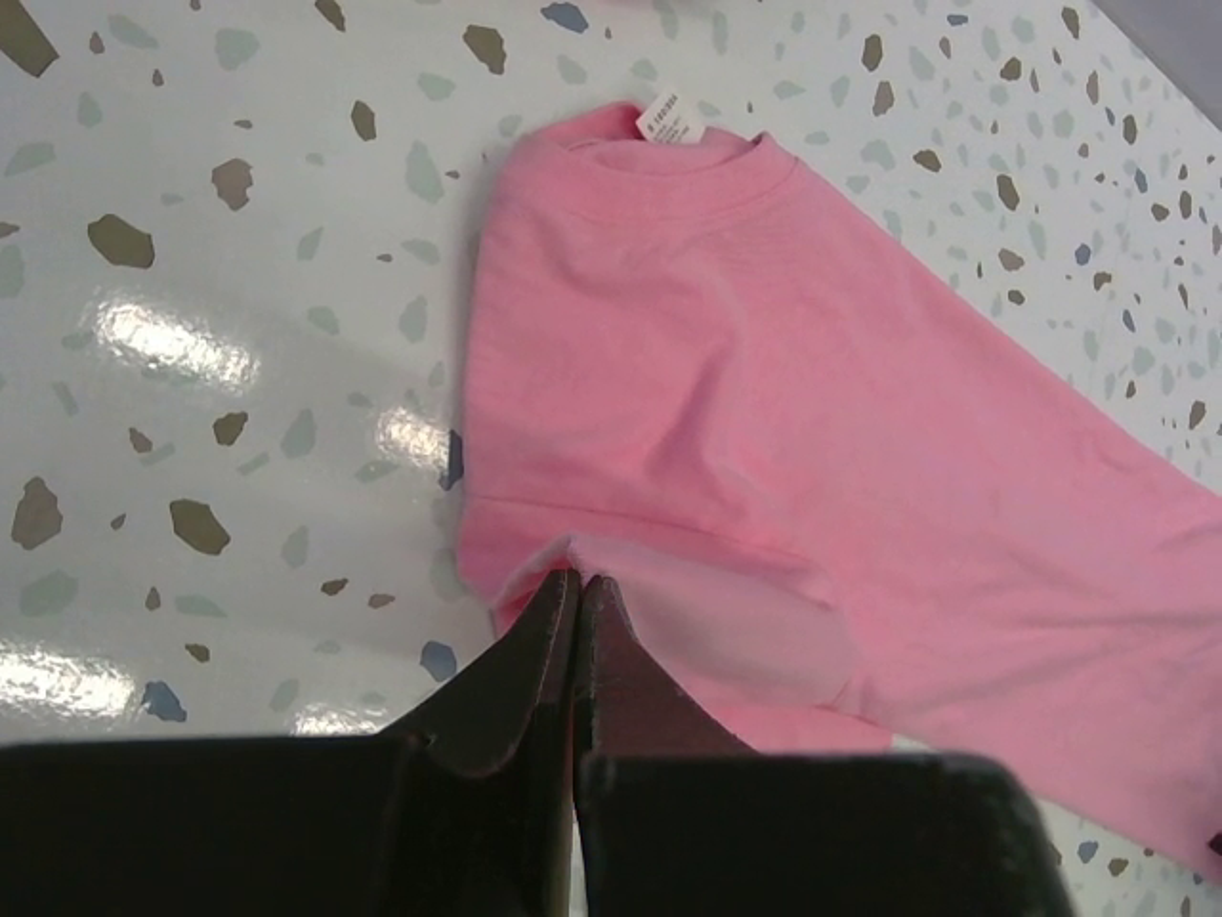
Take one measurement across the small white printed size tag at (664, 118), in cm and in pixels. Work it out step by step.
Actual size ≈ 2.2 cm
Endpoints: (649, 105), (691, 142)
Size in pixels = √((691 - 649)² + (142 - 105)²) = 56 px
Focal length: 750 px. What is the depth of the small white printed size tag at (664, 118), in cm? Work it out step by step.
Depth = focal length · actual size / size in pixels = 750 · 2.2 / 56 = 29.5 cm
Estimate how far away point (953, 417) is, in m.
0.381
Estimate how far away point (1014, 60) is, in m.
0.416
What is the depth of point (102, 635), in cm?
22.5
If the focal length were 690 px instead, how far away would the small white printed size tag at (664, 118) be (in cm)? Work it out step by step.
Depth = focal length · actual size / size in pixels = 690 · 2.2 / 56 = 27.1 cm
